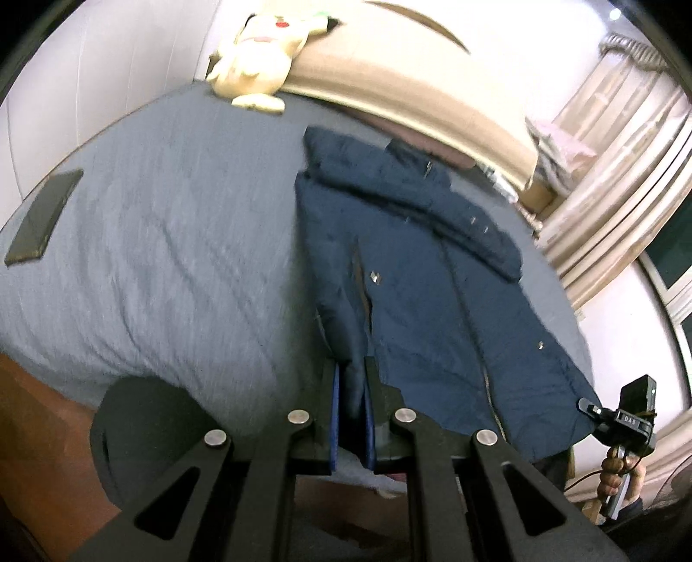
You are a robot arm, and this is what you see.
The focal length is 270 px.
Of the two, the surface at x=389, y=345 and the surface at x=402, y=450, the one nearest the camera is the surface at x=402, y=450.
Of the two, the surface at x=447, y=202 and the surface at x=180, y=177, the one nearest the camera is the surface at x=180, y=177.
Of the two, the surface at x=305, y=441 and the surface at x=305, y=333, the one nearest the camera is the surface at x=305, y=441.
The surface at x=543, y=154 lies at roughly 117.9 cm from the camera.
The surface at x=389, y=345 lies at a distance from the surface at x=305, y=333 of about 7.7 cm.
